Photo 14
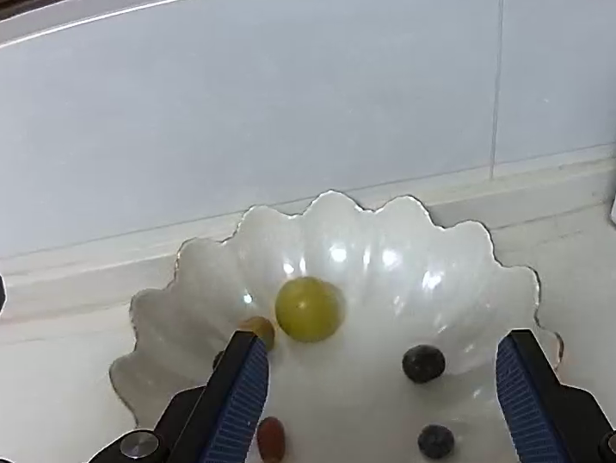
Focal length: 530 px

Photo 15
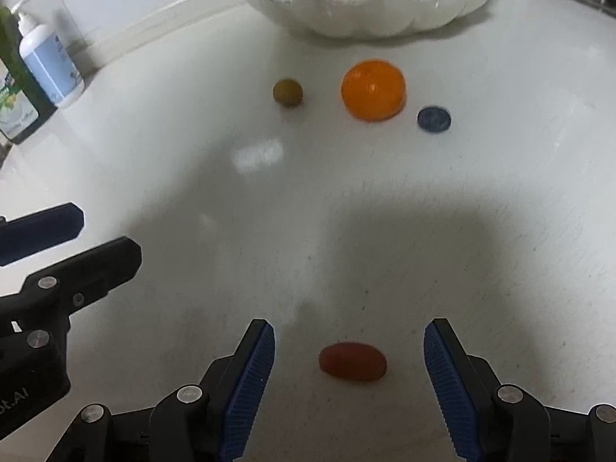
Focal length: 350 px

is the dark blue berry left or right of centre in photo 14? Right.
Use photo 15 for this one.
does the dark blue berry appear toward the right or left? Right.
